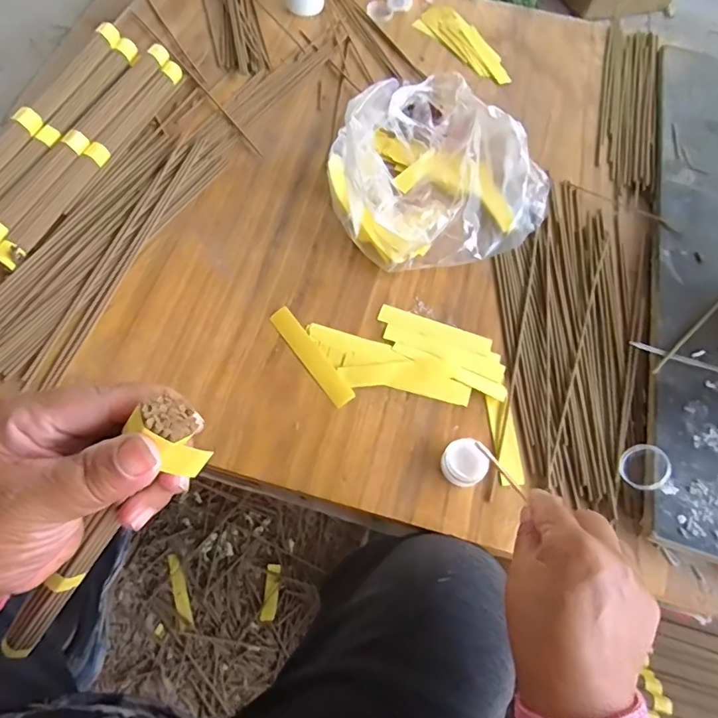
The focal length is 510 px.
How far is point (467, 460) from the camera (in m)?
0.417
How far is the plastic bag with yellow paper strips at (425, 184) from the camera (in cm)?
52.9
